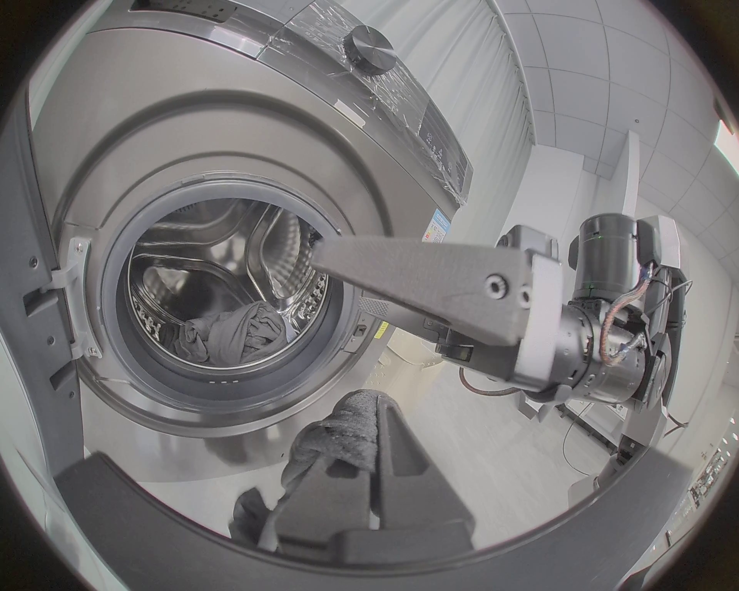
Taking depth into account, the surface at (268,374) and the drum at (230,245) are 29.9 cm apart.
The drum at (230,245) lies at roughly 39.4 cm from the camera.
The range from the camera to the surface at (369,173) is 21.4 cm.
The distance of the surface at (405,114) from the surface at (250,161) is about 18.3 cm.
